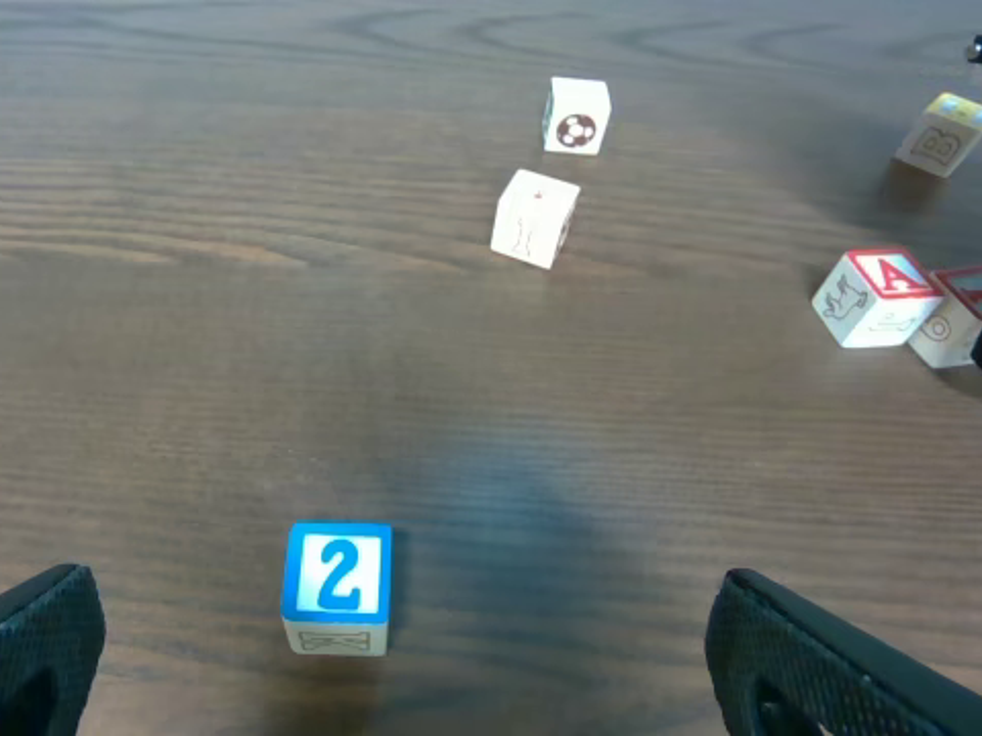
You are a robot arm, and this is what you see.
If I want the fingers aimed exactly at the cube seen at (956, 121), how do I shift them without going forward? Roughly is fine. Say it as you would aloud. Right by three hundred one millimetres; up by thirty-six millimetres
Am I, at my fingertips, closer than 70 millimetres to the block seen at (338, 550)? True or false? False
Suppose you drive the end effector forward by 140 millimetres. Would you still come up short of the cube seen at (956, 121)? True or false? True
